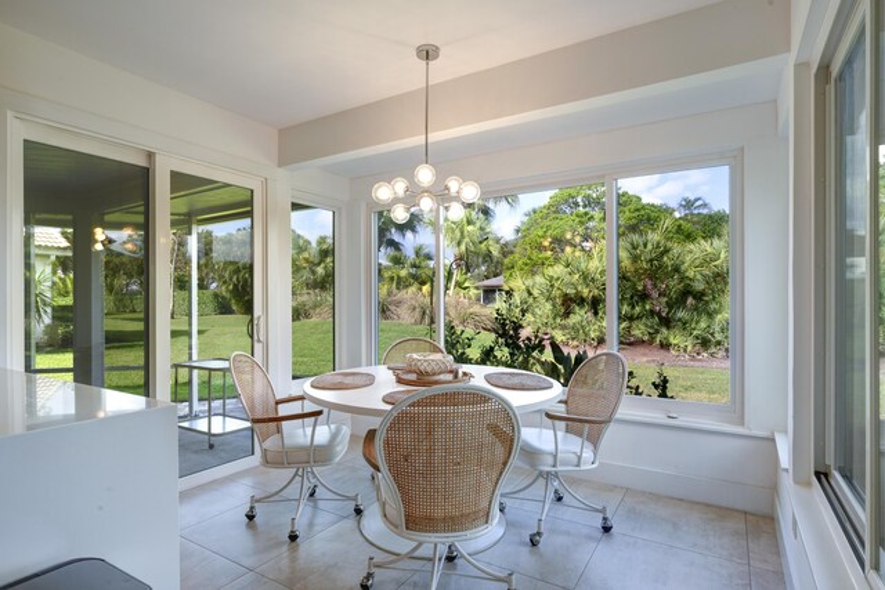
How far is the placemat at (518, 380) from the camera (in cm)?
256.2
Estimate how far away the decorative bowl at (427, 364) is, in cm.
259.8
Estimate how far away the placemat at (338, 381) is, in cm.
261.7
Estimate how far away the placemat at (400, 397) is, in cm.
219.1
